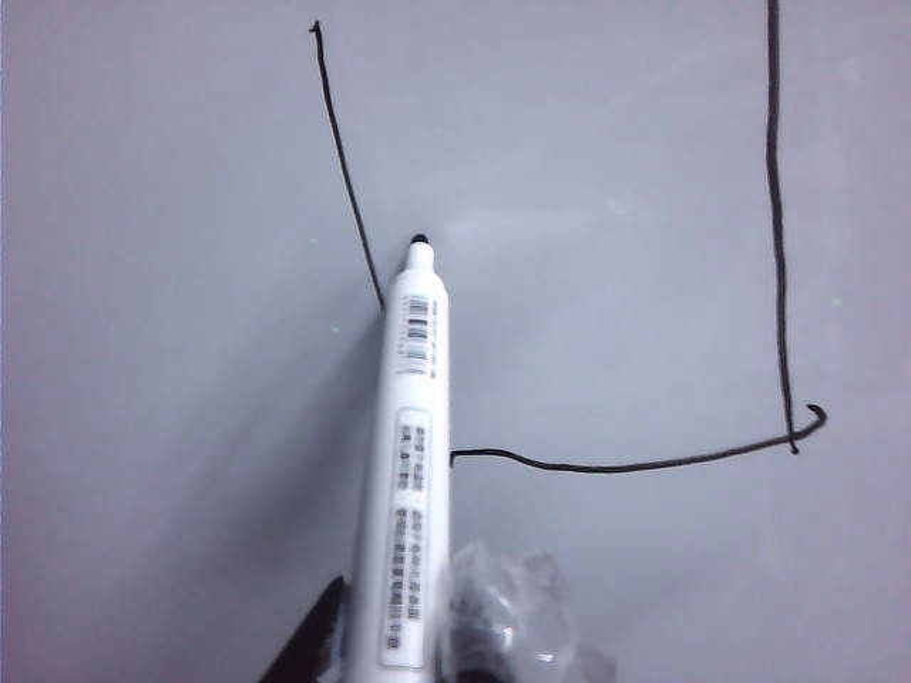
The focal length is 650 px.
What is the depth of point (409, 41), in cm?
14.6
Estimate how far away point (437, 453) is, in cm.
10.9
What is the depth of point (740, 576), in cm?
18.0
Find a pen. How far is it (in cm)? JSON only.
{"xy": [406, 470], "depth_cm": 10.5}
